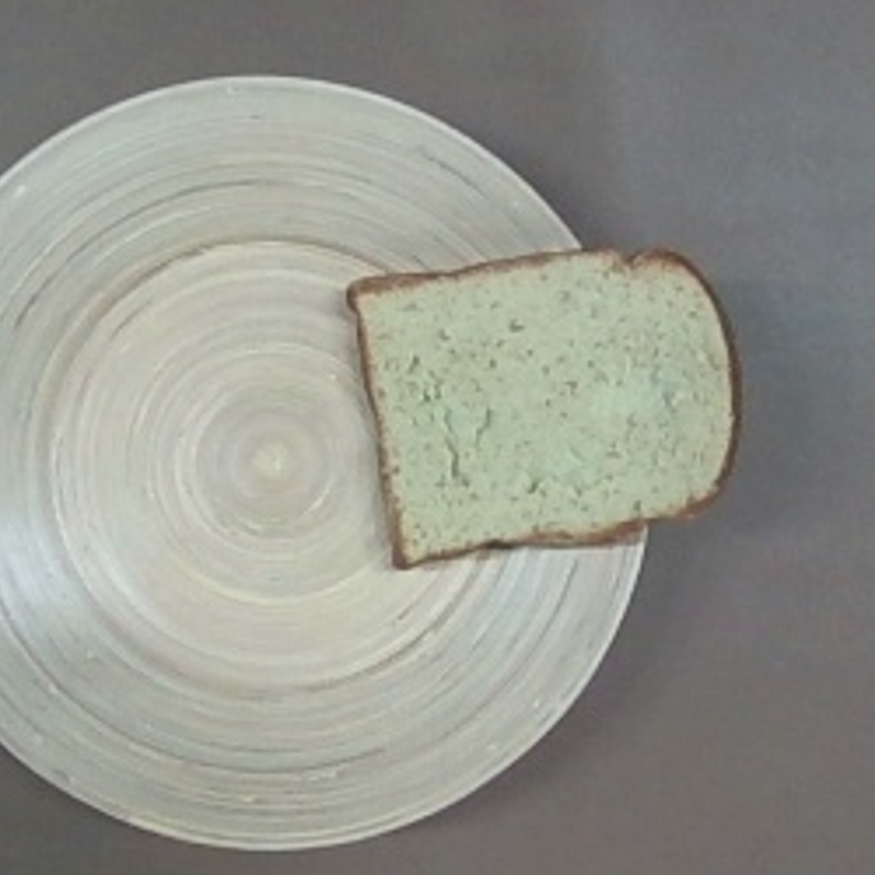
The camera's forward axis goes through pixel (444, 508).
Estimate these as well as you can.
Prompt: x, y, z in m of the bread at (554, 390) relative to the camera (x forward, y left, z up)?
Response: 0.517, -0.042, 0.045

